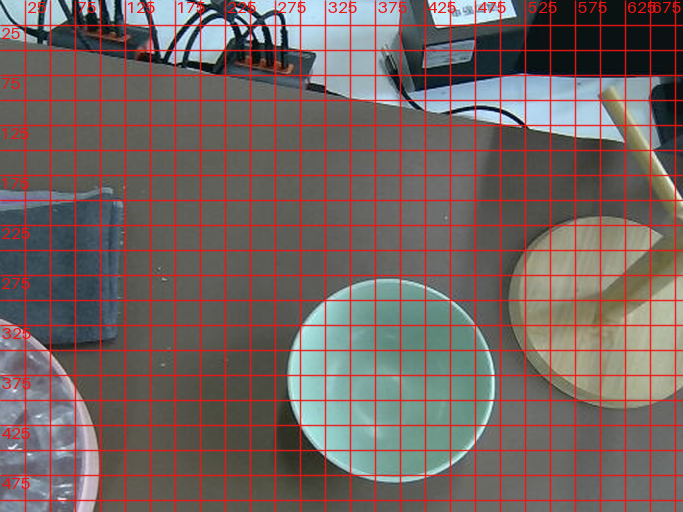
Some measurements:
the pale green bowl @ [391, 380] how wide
5.3 inches
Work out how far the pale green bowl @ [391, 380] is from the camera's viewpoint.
18.1 inches
